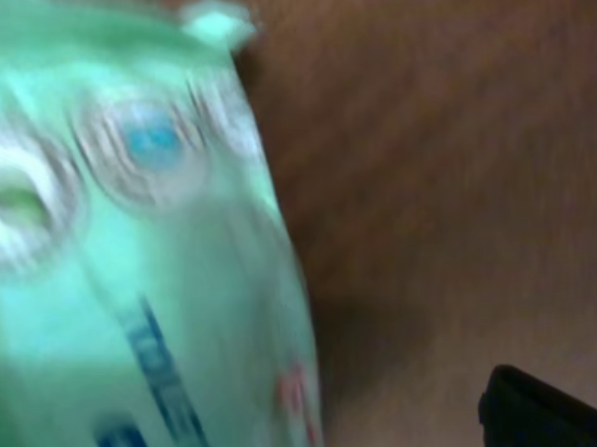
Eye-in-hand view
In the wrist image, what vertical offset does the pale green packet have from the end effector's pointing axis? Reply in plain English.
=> 4.9 cm up in the wrist view.
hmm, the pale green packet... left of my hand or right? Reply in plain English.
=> Easy: left.
